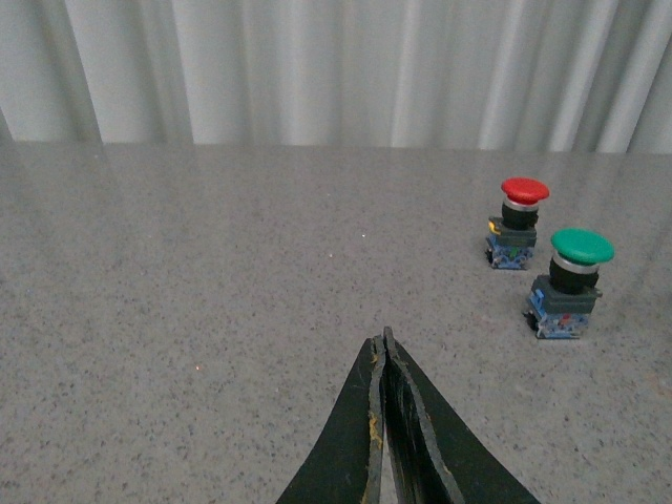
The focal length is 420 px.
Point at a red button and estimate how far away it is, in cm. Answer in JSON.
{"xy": [523, 191], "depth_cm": 33.8}
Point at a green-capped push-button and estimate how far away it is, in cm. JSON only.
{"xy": [584, 247], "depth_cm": 26.8}
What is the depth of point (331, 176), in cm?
56.2
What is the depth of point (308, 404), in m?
0.251
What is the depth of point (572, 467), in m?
0.219
